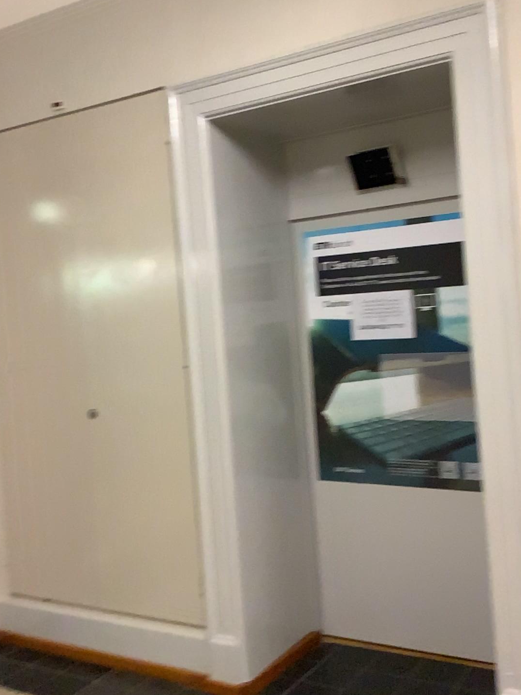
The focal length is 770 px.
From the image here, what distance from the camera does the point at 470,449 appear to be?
3.32 m

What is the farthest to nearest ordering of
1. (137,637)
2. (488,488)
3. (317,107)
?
(137,637)
(317,107)
(488,488)

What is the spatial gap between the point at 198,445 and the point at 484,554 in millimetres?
1277

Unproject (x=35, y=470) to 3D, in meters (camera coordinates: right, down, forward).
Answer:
(-1.11, 0.61, 3.85)

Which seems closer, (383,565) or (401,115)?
(401,115)

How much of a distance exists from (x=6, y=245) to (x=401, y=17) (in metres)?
2.22

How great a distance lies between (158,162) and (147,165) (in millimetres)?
63

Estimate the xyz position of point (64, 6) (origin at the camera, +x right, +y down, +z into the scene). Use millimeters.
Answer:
(-917, -1592, 3518)

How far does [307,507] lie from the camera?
3567mm

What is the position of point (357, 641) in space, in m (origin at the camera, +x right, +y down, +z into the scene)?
(0.45, 1.34, 3.61)

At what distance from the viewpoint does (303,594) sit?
355 cm

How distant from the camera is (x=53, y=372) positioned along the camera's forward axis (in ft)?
12.2

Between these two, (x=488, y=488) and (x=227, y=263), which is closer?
(x=488, y=488)

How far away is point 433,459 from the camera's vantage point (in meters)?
3.40

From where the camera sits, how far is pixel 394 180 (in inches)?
133

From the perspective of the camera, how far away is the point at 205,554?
130 inches

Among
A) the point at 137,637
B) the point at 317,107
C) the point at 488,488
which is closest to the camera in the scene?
the point at 488,488

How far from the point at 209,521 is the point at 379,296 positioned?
1231mm

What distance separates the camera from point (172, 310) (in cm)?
331

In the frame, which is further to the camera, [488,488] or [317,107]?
[317,107]

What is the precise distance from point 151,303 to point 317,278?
79 centimetres

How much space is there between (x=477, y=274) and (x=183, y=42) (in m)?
1.59

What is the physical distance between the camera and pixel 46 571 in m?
3.84
